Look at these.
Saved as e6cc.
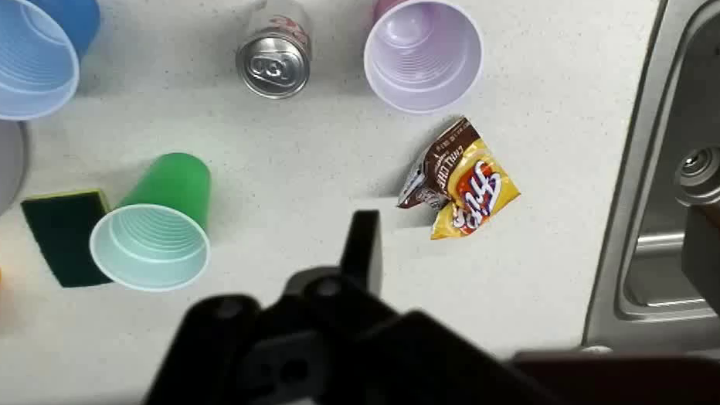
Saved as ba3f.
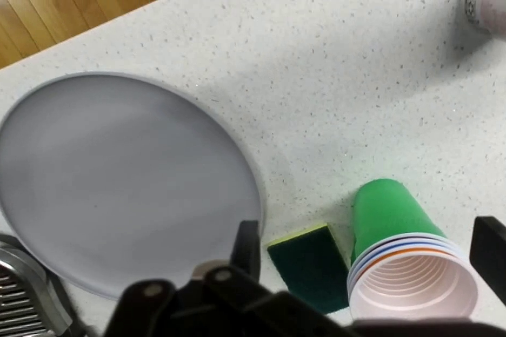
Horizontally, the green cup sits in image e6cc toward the left.
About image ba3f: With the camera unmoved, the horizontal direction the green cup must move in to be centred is left.
